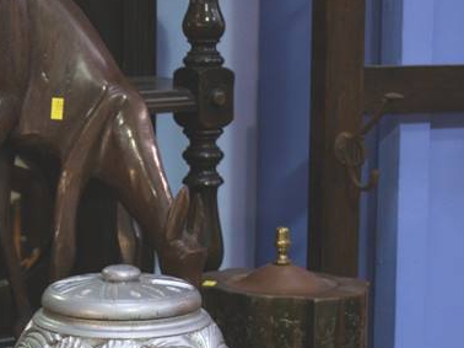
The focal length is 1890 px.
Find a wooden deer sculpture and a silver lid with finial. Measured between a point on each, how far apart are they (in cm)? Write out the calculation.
Wooden deer sculpture: pixel (44, 113), depth ≈ 181.1 cm
Silver lid with finial: pixel (123, 303), depth ≈ 157.1 cm
Difference in the image plane ≈ 18.9 cm
Depth difference = 181.1 − 157.1 = 24.0 cm
Distance = √(difference in the image plane² + depth difference²) = √(18.9² + 24.0²) = 30.5 cm
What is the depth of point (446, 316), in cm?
236.6
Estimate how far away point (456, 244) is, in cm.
235.4
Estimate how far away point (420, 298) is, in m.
2.315
